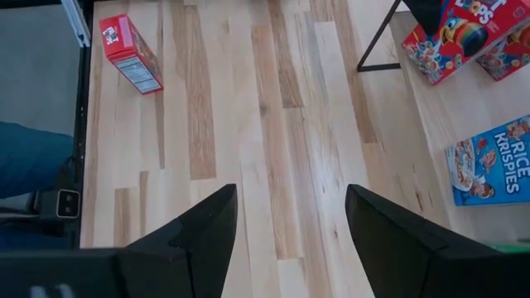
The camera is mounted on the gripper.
How far does the camera sit from the lone red box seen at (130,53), in centimetres? -> 40.0 cm, roughly.
lateral delta fingertips to the lone red box
Answer in centimetres. -> Best guess: 21.8 cm left.
Quick one: in the hand's frame, is the lone red box up or down from the tool line, and how far, in centimetres? -> I'd say 5.2 cm up.
